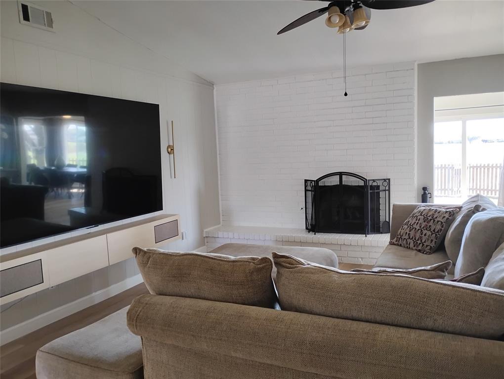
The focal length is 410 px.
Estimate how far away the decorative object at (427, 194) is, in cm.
473.3
